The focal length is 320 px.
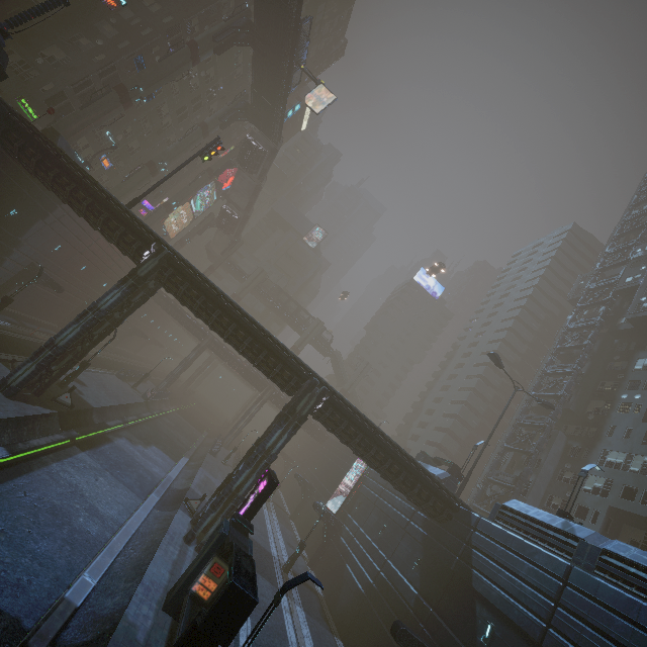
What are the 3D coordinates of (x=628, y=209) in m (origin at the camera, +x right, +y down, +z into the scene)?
(55.62, -20.75, 59.03)

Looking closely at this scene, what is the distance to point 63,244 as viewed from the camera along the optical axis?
32.0 m

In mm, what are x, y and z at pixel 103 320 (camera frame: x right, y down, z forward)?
(-14964, -172, 22016)

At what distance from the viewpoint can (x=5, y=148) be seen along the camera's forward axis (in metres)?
20.6

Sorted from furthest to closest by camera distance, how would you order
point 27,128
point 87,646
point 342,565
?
point 342,565 > point 27,128 > point 87,646

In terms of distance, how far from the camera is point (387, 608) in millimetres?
21312

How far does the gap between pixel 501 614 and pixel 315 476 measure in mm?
34690

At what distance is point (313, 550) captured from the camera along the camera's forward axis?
112ft

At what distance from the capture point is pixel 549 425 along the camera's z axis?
36.3 m

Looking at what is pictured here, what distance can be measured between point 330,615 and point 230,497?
43.1 ft

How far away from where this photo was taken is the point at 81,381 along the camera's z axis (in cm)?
2908

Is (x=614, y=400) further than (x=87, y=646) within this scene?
Yes

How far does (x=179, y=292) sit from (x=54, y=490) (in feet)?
39.8

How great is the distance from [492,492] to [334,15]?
273 ft

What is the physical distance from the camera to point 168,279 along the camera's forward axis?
68.9 ft

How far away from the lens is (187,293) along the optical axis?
21.1 metres

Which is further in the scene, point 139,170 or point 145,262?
point 139,170

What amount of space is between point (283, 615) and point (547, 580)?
14.8 metres

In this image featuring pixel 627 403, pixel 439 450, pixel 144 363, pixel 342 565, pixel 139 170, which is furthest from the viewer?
pixel 144 363

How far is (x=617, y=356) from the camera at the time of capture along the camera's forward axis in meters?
38.7

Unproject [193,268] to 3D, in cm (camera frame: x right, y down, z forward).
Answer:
(-843, -358, 2100)

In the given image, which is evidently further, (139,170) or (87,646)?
(139,170)

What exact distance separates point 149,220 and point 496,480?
2261 inches
